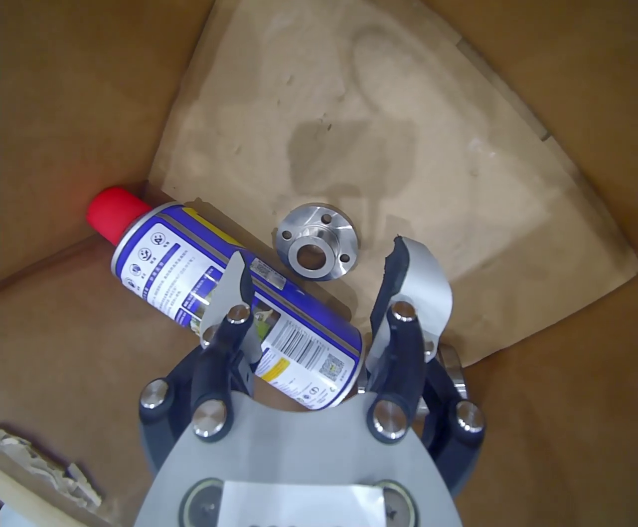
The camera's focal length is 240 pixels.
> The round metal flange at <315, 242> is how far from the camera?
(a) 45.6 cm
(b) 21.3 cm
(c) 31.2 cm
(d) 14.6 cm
d
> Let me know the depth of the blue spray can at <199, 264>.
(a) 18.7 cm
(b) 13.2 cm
b
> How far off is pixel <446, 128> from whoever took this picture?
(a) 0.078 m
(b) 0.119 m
b
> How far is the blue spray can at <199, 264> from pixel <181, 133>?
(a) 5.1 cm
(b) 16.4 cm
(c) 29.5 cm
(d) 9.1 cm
d
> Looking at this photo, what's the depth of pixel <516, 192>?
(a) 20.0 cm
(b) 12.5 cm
b
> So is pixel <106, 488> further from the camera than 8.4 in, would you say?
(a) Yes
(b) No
b
